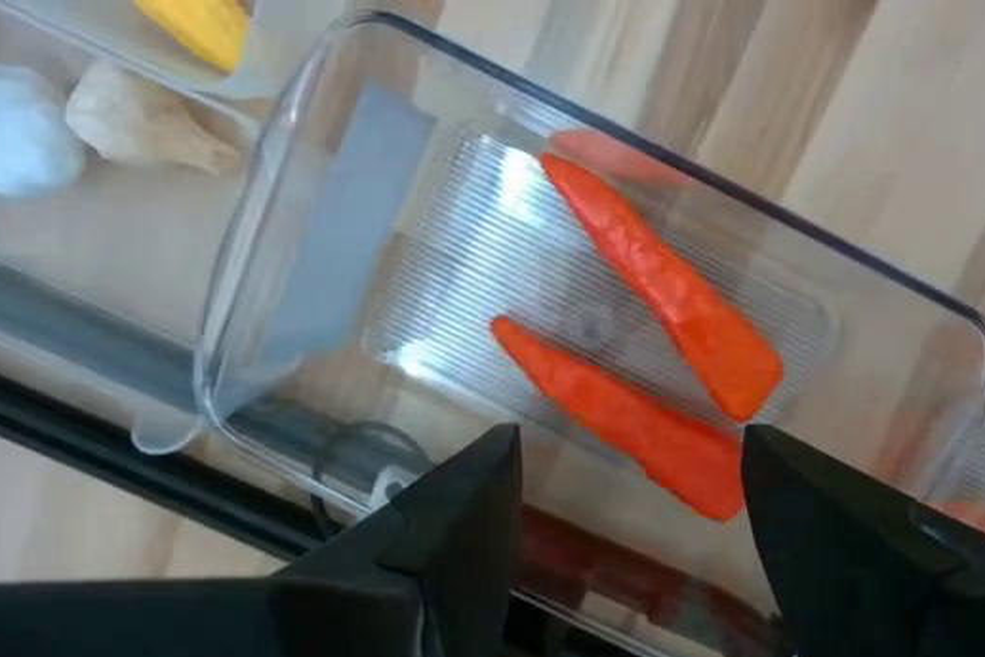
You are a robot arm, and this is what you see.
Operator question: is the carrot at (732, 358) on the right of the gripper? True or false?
True.
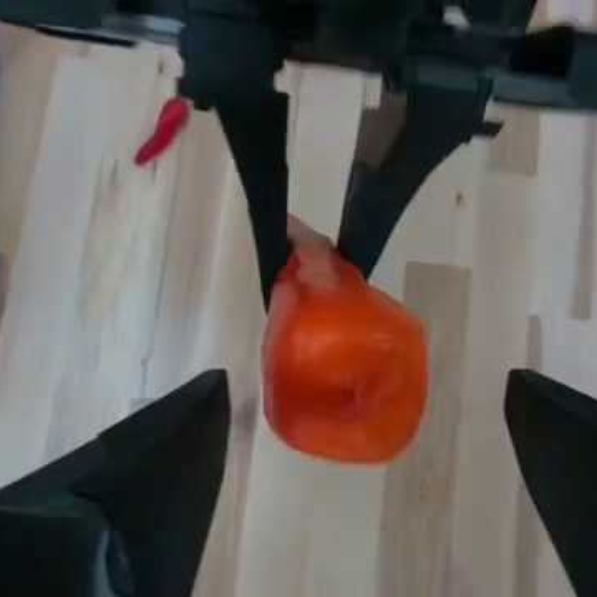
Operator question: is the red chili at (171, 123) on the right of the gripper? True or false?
False.
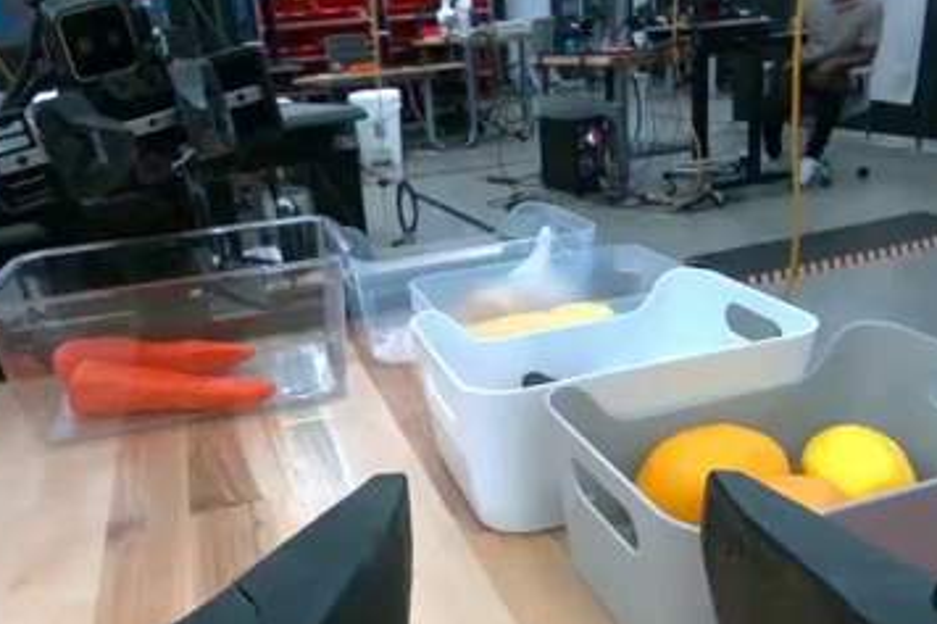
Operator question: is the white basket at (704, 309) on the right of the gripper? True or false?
True.
